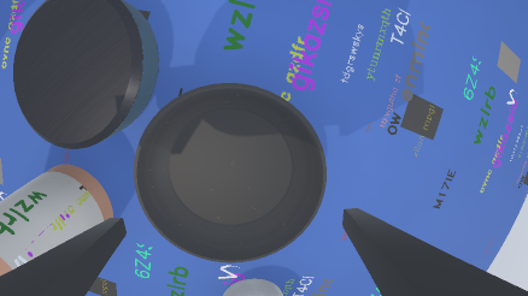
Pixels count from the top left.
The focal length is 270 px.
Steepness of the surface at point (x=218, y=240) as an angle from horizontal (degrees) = 52°
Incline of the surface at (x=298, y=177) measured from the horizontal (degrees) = 45°
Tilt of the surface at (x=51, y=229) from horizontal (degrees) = 90°
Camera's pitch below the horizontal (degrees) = 73°
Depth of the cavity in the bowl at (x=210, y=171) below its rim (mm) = 20 mm
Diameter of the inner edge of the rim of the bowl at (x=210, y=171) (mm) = 97 mm
